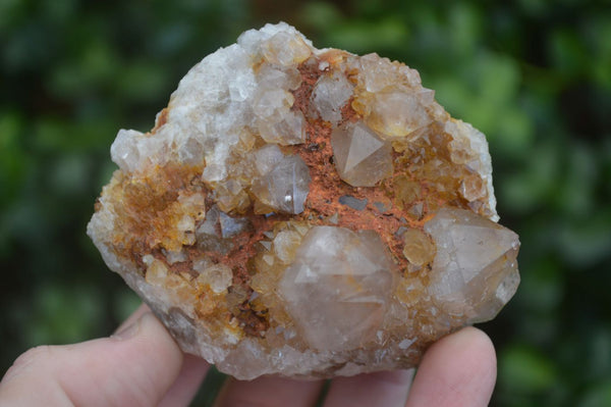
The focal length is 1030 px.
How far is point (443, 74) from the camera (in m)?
0.330
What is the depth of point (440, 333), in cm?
25.2
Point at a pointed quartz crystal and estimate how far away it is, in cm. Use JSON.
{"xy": [338, 287], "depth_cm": 23.6}
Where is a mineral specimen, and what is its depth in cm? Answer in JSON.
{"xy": [304, 213], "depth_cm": 24.9}
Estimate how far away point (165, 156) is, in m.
0.253
